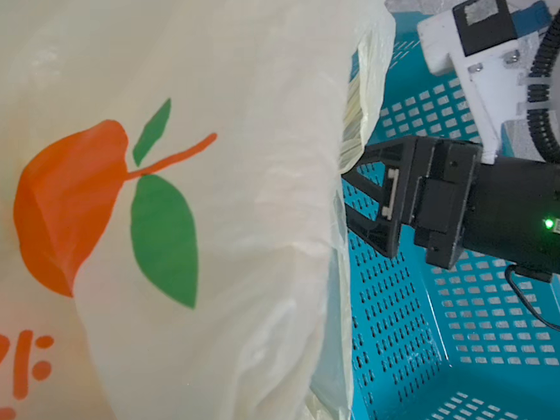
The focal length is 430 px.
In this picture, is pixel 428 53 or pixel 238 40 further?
pixel 428 53

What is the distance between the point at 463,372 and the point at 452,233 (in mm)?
278

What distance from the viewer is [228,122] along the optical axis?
0.092 m

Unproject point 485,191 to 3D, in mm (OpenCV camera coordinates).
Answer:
(110, -11, 265)

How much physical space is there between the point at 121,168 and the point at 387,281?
1.296 feet

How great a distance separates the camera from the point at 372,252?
17.74 inches

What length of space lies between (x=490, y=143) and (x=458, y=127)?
18.2cm

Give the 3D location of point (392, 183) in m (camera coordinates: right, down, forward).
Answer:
(0.063, -0.016, 0.273)

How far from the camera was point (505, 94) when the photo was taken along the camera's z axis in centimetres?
26.8

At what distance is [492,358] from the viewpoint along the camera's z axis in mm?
469

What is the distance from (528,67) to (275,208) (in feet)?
0.787

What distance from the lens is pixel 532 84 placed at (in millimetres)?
266

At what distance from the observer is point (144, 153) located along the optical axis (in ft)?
0.307

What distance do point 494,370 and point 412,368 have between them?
0.249 ft

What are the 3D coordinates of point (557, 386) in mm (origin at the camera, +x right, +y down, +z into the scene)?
(234, 140, 442)

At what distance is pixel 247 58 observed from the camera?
3.88 inches

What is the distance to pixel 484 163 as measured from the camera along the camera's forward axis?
270 millimetres

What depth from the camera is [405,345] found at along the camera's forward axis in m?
0.461

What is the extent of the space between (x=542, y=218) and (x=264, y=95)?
21.2 centimetres
